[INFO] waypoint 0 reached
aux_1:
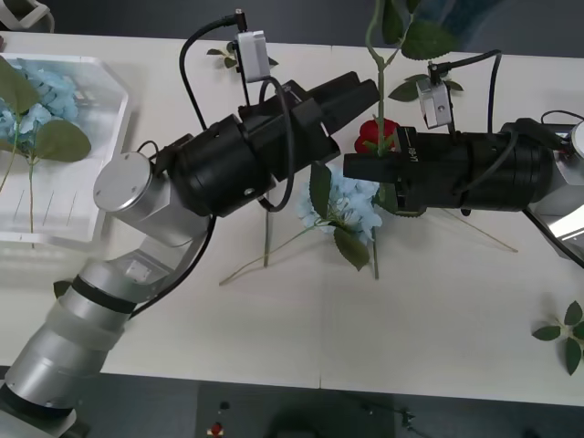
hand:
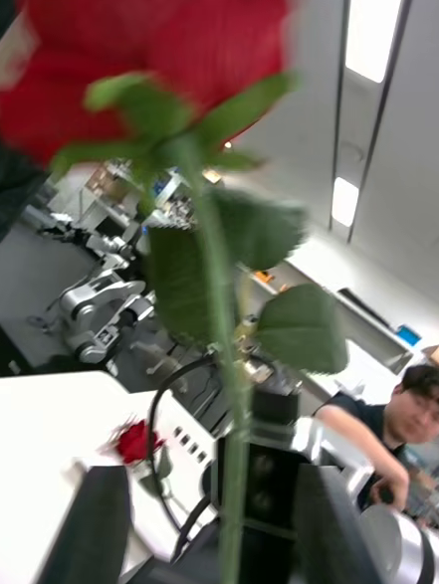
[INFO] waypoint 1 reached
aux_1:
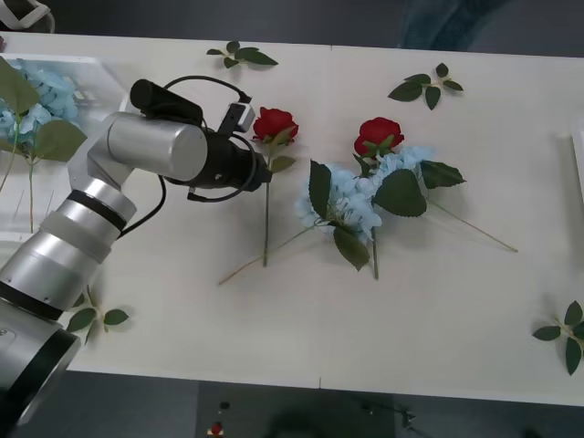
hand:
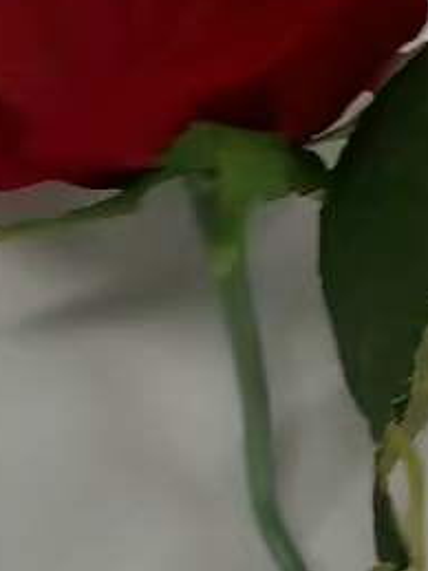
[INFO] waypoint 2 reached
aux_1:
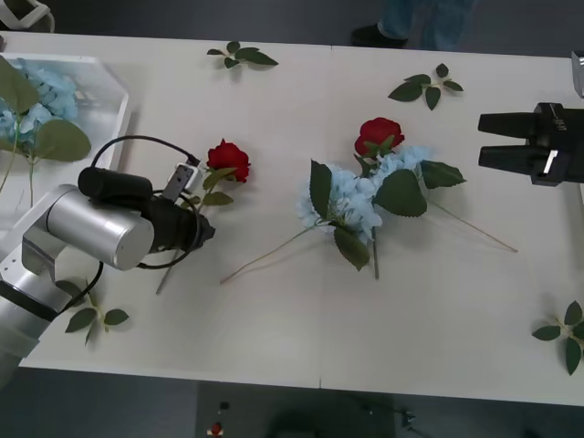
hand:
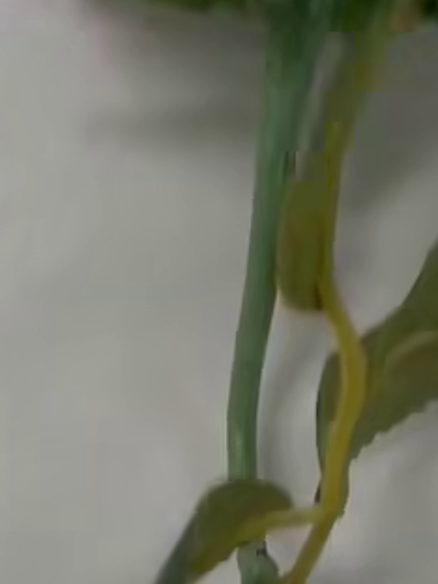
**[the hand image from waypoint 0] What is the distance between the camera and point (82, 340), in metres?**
about 2.22 meters

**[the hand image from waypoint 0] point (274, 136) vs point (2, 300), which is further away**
point (274, 136)

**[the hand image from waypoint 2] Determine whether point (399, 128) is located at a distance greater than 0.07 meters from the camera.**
yes

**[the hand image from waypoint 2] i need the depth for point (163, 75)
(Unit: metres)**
about 0.13 meters

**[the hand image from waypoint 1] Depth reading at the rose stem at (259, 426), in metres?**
about 0.16 meters

